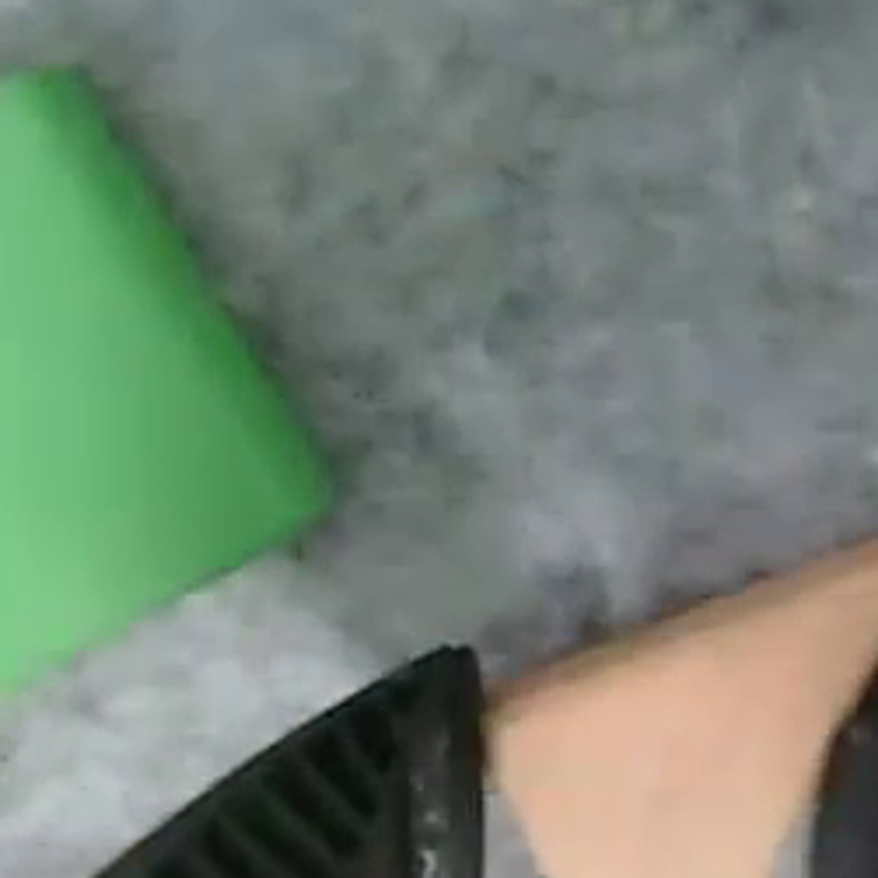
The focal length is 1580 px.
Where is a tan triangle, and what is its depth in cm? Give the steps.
Position in the image: (659, 753)
Endpoints: (508, 689), (792, 824)
Size in pixels = √((792 - 508)² + (824 - 689)²) = 314 px
Actual size ≈ 2.2 cm
Distance from the camera = focal length × actual size / size in pixels = 1580 × 2.2 / 314 = 11.1 cm
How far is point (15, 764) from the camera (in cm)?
13.1
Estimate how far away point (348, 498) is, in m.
0.119
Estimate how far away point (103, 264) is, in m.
0.105
